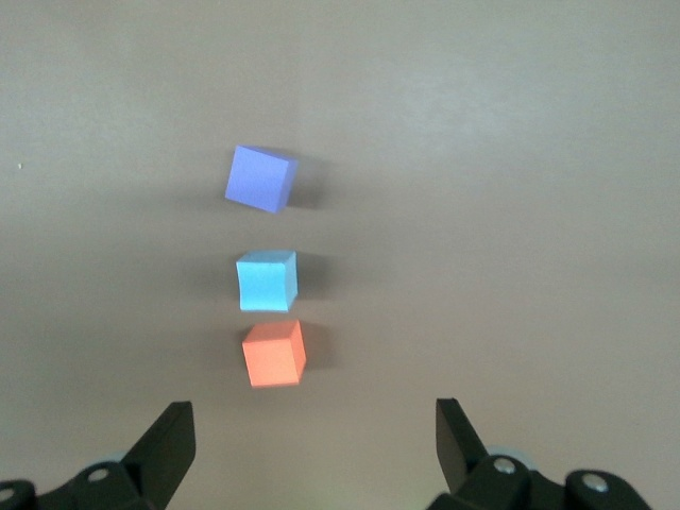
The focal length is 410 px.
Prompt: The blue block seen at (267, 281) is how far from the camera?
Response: About 49.7 centimeters

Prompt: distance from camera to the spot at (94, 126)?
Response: About 52.7 centimeters

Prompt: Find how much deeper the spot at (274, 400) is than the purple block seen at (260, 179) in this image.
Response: About 14.4 centimeters

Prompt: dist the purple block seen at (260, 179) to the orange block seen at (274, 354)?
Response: About 21.8 centimeters

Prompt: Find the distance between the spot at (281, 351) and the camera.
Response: About 51.8 centimeters

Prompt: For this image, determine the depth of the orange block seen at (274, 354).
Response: About 52.0 centimeters

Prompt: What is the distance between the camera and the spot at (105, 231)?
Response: About 56.6 centimeters

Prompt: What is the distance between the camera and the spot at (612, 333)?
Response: About 54.4 centimeters

